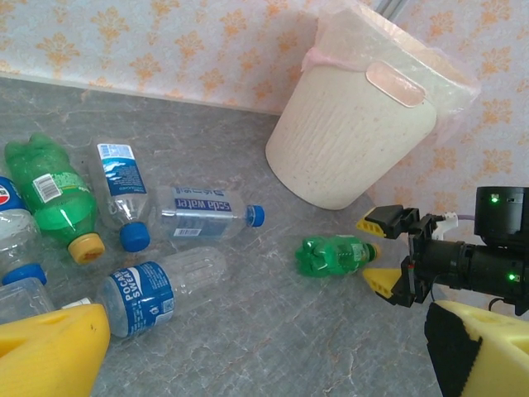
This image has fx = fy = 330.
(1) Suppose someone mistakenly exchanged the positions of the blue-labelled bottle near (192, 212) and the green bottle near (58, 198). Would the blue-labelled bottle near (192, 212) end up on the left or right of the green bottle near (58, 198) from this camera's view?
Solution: left
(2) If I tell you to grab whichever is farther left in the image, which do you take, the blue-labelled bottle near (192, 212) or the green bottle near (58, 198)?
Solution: the green bottle
